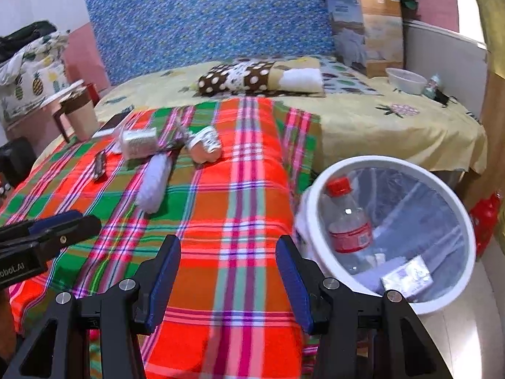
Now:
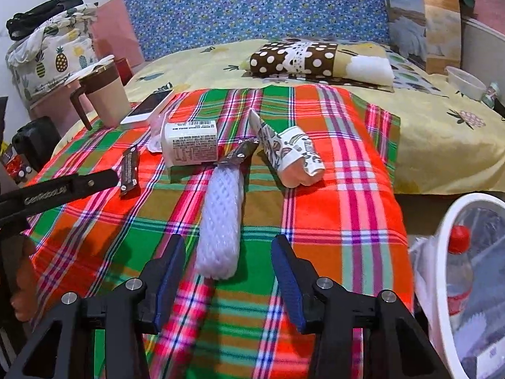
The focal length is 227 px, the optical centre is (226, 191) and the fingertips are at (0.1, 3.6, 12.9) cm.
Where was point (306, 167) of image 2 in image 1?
[206, 147]
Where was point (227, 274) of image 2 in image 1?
[154, 209]
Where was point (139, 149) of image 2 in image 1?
[107, 153]
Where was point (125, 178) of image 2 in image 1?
[97, 170]
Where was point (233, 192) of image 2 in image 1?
[161, 166]
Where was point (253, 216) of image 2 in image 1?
[175, 180]
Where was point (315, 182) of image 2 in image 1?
[217, 159]
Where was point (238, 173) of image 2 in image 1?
[166, 156]
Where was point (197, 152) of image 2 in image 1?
[144, 148]
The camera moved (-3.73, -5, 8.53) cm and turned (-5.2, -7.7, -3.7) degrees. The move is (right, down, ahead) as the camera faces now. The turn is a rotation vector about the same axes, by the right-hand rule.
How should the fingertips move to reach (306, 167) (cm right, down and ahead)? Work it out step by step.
Same point in image 1: (206, 147)
Lens distortion: small
Corrected for the turn = (206, 147) rotated by (5.2, 7.7, 3.7) degrees = (240, 125)
Shift in x = 240 - 306 = -66 px
Pixels from centre = 240 - 226 = 14 px
Depth = (focal length * move right - pixels from centre * move ahead) / shift = (227 * (-3.73) - 14 * 8.53) / (-66) = (-846.71 - 119.42) / (-66) = -966.13 / (-66) = 14.6 cm
Right of the camera ≈ 5.5 cm
Down from the camera ≈ -1.7 cm
From the fingertips = (right, down, depth) - fingertips = (5.5, -1.7, 14.6) - (0.1, 3.6, 12.9) = (5.4, -5.3, 1.7) cm
Would closing now pinch that exact spot? no
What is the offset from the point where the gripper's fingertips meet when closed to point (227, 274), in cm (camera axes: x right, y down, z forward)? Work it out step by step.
Same point in image 1: (154, 209)
Lens distortion: small
Corrected for the turn = (154, 209) rotated by (5.2, 7.7, 3.7) degrees = (186, 185)
Shift in y = 185 - 274 = -89 px
Pixels from centre = 185 - 191 = -6 px
Depth = (focal length * move down - pixels from centre * move ahead) / shift = (227 * (-5) - (-6) * 8.53) / (-89) = (-1135 - (-51.18)) / (-89) = -1083.82 / (-89) = 12.2 cm
Right of the camera = (x - centre x) * depth / focal length = (227 - 226) * 12.2 / 227 = 0.1 cm
Down from the camera = (y - centre y) * depth / focal length = (274 - 191) * 12.2 / 227 = 4.5 cm
From the fingertips = (right, down, depth) - fingertips = (0.1, 4.5, 12.2) - (0.1, 3.6, 12.9) = (0.0, 0.9, -0.7) cm
Would closing now pinch that exact spot? yes
